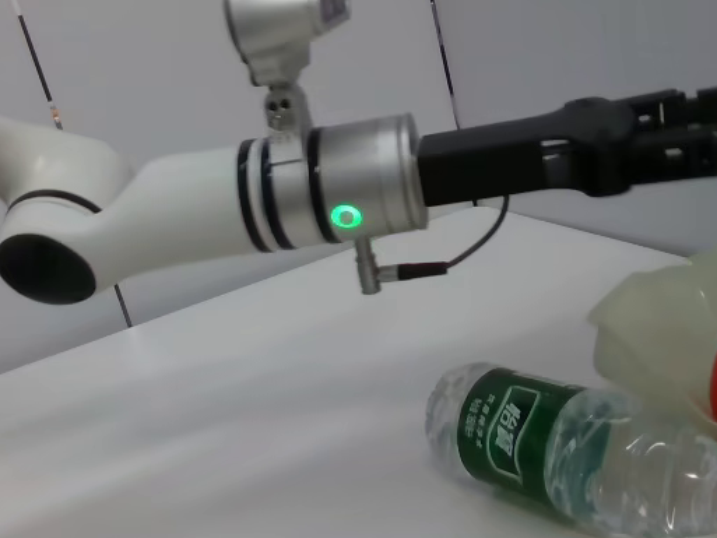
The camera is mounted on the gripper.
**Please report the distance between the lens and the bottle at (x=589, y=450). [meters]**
around 0.378 meters

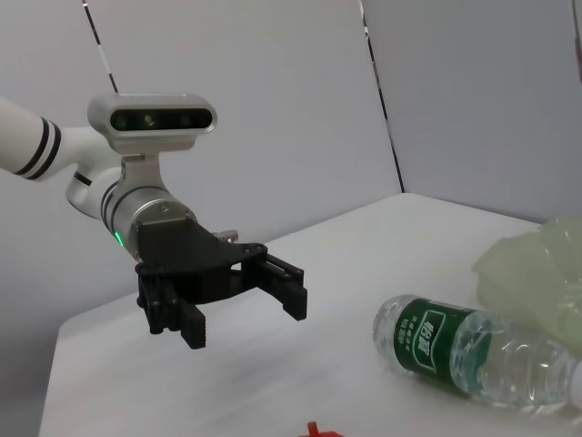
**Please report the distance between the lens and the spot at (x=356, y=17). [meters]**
around 0.891 meters

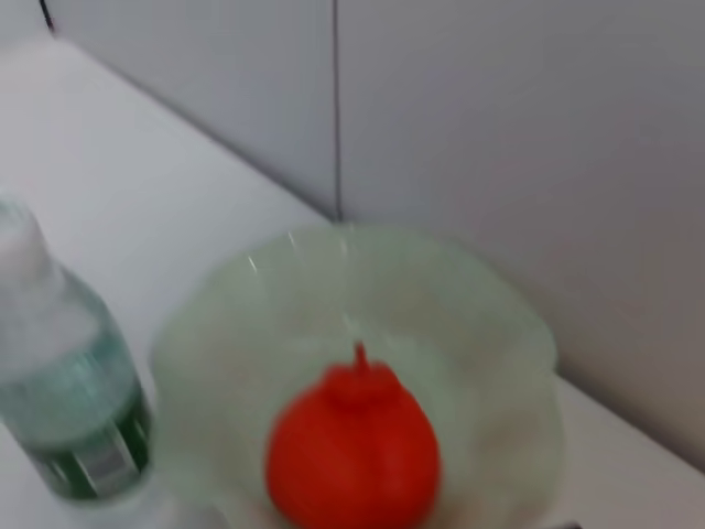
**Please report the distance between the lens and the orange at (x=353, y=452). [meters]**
around 0.310 meters

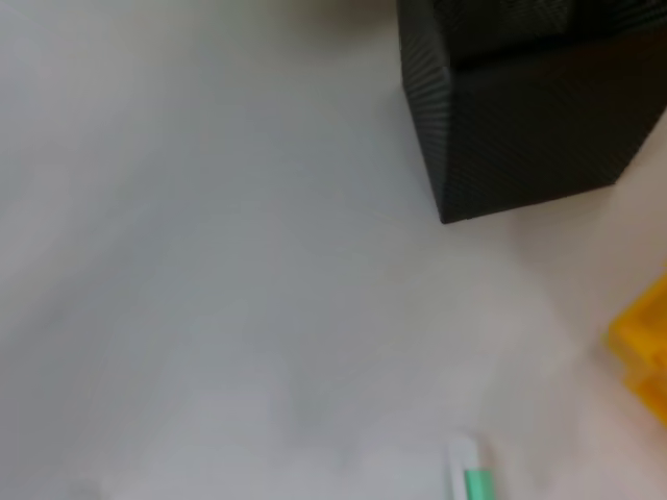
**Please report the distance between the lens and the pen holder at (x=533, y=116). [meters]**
around 0.192 meters

